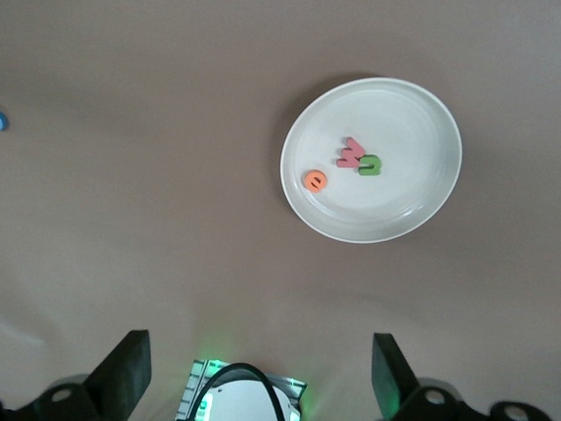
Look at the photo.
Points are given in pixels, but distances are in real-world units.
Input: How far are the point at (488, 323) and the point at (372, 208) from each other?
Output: 28.2 cm
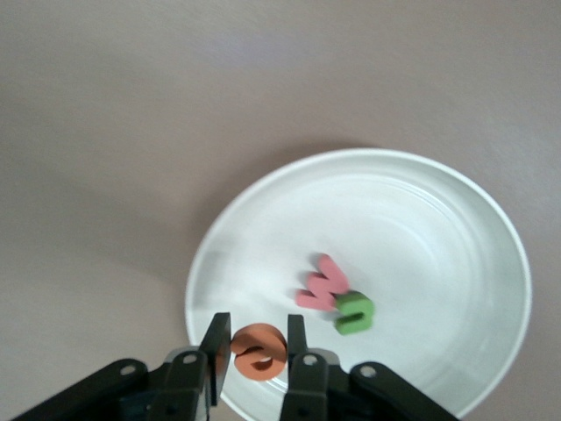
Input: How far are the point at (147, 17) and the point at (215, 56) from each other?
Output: 4.0 cm
